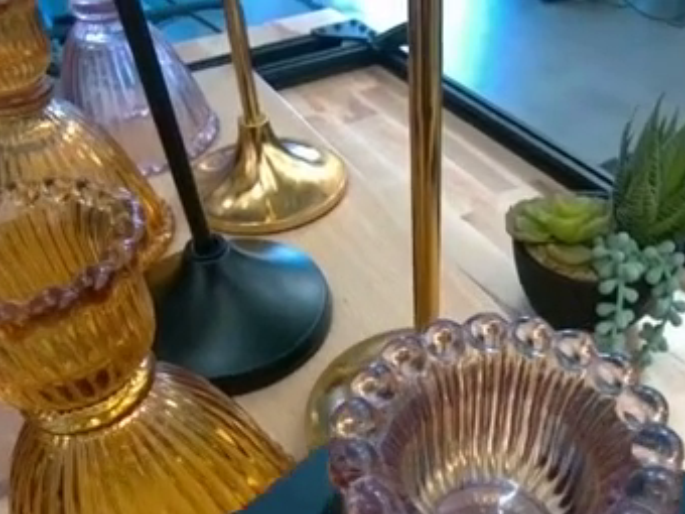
<question>Is it false that the ribbed amber holder at x=7, y=279 sits right of the photo's centre?</question>
<answer>Yes</answer>
<question>If the robot shifts sideways to the camera's right, does it go toward or away from the ribbed amber holder at x=7, y=279?</question>
<answer>Away from</answer>
